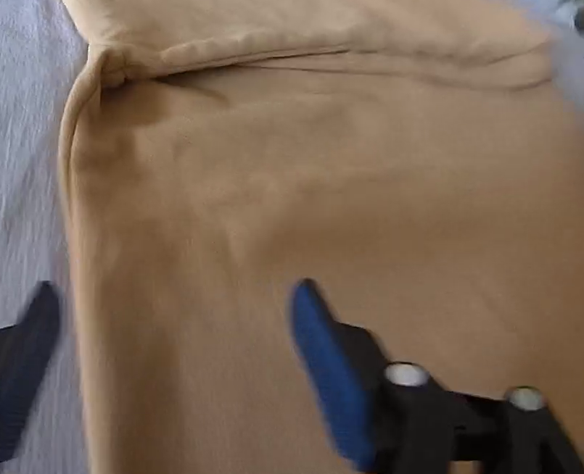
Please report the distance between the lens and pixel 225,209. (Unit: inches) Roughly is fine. 7
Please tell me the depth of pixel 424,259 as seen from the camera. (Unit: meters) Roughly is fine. 0.19
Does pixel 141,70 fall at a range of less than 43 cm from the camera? yes
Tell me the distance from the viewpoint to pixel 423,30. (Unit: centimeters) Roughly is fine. 35
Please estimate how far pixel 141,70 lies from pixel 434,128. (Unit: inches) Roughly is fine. 7
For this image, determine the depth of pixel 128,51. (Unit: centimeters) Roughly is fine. 21
